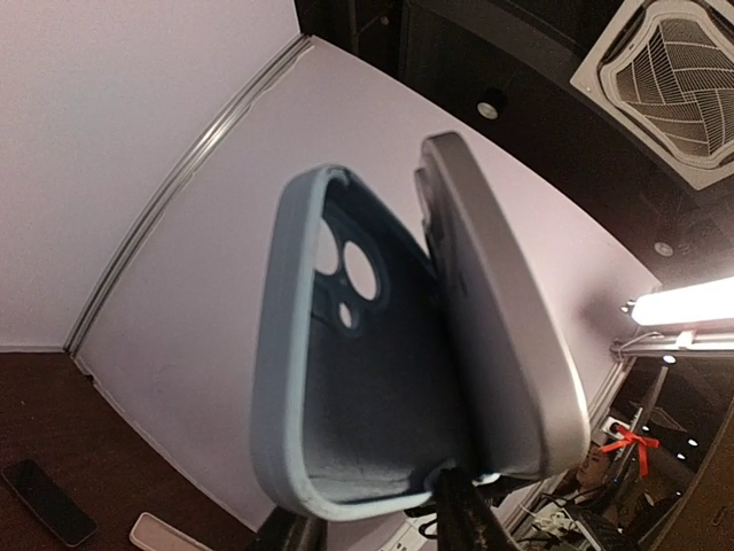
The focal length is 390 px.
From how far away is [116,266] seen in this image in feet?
2.41

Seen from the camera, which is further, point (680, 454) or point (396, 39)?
point (680, 454)

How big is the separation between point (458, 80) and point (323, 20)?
1183mm

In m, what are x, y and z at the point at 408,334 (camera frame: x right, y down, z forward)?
(0.008, 0.013, 0.102)

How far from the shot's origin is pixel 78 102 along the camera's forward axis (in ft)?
1.43

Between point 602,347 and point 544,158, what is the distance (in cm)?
224.7

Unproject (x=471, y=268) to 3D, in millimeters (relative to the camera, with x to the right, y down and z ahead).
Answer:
(16, -3, 63)

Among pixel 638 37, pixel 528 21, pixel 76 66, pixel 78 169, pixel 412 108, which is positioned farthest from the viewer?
pixel 528 21

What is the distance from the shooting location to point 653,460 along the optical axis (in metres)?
3.25

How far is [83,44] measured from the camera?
1.231ft

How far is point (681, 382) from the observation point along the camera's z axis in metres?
3.21

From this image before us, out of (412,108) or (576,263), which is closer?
(576,263)

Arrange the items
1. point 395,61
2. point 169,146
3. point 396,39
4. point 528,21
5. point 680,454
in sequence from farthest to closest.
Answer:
1. point 680,454
2. point 395,61
3. point 396,39
4. point 528,21
5. point 169,146

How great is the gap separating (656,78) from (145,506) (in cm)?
217.8

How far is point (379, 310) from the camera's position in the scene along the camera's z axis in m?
0.10

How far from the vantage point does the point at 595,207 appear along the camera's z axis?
2.55m

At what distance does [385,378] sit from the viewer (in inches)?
3.51

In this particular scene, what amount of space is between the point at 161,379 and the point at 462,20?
97.93 inches

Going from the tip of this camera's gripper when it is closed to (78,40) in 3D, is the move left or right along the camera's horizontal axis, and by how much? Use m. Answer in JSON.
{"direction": "left", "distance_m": 0.435}

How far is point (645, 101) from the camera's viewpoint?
1.39 meters

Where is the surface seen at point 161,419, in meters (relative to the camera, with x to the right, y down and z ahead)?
(-0.466, 0.285, 0.710)

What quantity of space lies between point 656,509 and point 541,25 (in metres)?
3.63

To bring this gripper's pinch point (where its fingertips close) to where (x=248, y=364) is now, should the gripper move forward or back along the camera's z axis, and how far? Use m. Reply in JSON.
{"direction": "forward", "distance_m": 0.634}

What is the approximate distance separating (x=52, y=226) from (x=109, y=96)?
0.25 metres

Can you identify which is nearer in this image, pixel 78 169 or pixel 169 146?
pixel 78 169

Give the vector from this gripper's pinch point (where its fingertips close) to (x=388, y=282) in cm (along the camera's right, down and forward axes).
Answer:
(0.2, -5.4, 1.5)

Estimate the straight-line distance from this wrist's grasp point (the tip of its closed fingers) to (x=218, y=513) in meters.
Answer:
0.70
